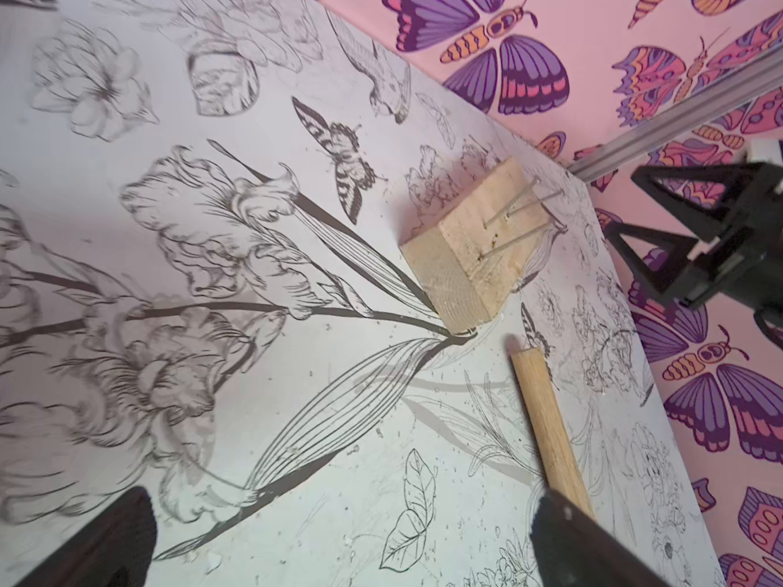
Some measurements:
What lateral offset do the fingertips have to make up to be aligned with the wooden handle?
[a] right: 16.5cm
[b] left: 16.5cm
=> a
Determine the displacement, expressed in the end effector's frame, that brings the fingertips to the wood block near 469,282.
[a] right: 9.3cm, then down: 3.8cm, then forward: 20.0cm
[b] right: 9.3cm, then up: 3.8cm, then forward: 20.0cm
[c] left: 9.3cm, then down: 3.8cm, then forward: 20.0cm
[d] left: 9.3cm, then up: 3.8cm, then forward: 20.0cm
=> a
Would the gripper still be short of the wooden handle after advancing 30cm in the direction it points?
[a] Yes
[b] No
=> b
